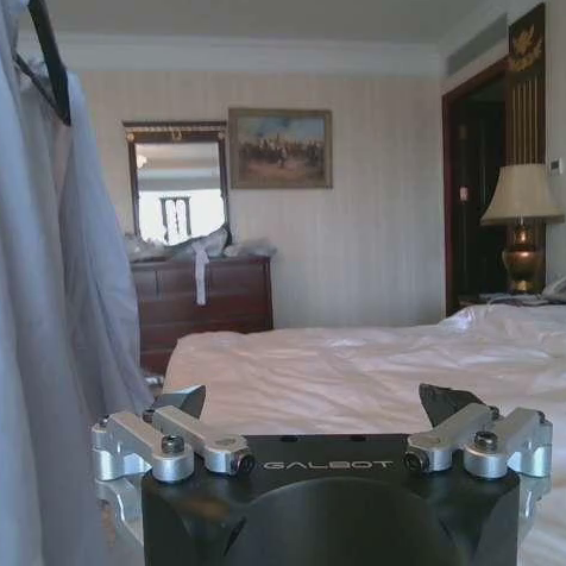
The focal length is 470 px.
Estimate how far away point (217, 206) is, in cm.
362.6
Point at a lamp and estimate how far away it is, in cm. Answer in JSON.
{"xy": [522, 196], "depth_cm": 257.7}
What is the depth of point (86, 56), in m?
3.403
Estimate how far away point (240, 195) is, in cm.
369.4
